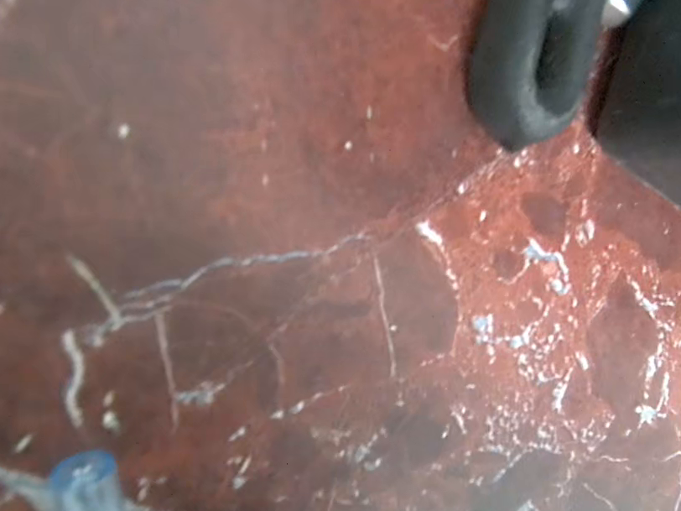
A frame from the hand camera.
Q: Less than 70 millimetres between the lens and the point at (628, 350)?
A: Nope
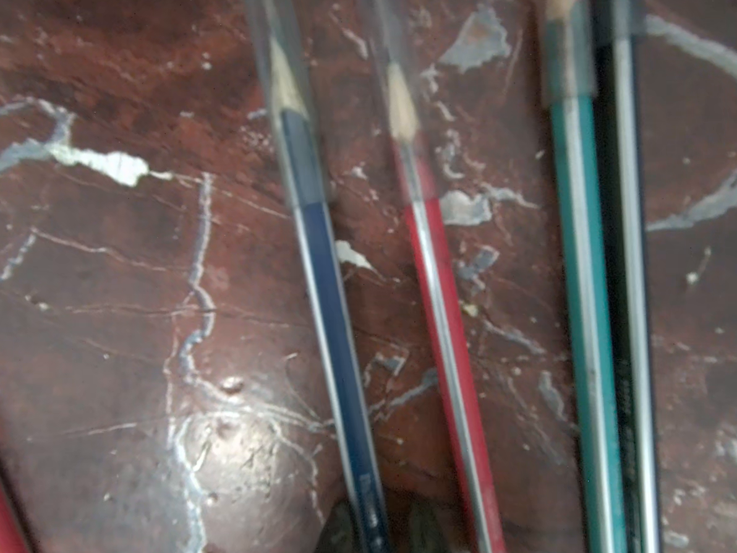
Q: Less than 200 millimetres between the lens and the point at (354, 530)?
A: Yep
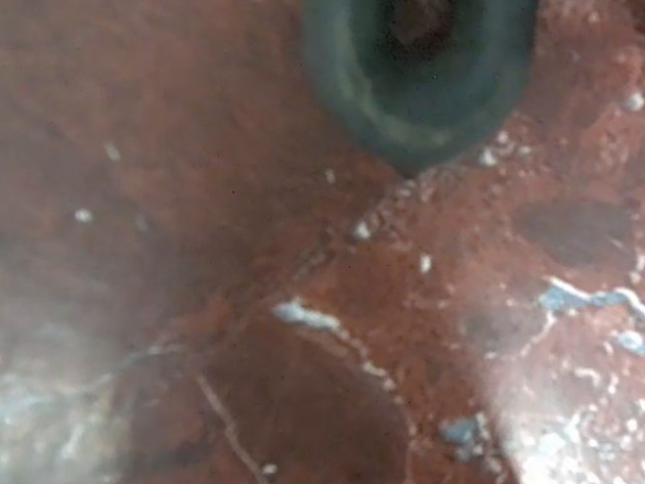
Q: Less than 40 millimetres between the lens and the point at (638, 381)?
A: Nope
